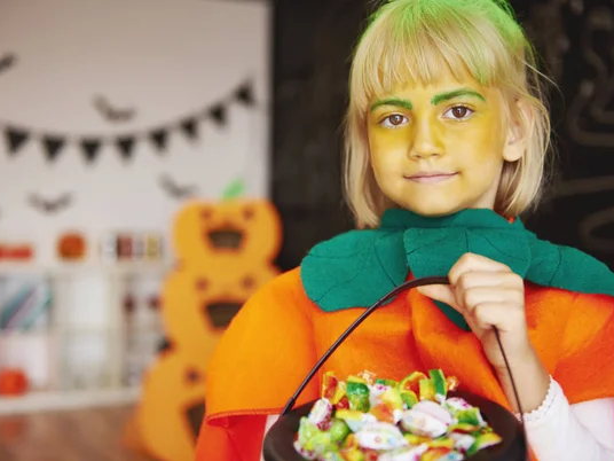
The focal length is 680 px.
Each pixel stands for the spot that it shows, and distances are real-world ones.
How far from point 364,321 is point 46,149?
12.7 ft

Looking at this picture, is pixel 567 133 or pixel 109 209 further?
pixel 109 209

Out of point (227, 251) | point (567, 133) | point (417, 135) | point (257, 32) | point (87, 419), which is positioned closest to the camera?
point (417, 135)

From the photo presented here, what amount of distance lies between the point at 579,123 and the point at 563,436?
1295mm

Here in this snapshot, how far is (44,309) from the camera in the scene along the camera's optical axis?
4132mm

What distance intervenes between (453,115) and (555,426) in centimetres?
33

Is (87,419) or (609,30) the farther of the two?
(87,419)

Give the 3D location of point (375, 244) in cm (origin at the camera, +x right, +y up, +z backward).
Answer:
(8, -2, -79)

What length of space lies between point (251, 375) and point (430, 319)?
22 centimetres

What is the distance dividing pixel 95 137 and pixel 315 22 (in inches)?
64.3

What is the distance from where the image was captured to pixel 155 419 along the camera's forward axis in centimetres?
300

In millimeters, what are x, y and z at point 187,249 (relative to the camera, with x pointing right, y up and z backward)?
(-549, -87, -3111)

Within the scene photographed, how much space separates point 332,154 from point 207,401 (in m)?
2.23

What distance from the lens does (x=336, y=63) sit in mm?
2901

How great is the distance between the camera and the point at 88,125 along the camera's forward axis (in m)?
4.26

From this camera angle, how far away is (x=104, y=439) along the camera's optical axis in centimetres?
337

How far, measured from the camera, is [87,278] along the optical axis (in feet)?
14.3

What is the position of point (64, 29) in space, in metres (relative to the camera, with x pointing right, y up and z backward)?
(-1.50, 1.24, -4.20)

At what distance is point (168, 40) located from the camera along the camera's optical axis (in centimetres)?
443

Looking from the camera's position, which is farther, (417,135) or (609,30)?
(609,30)

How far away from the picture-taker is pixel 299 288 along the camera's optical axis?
84cm

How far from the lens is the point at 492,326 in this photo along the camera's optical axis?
63 cm

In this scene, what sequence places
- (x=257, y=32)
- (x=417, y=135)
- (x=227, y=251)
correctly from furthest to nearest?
(x=257, y=32)
(x=227, y=251)
(x=417, y=135)
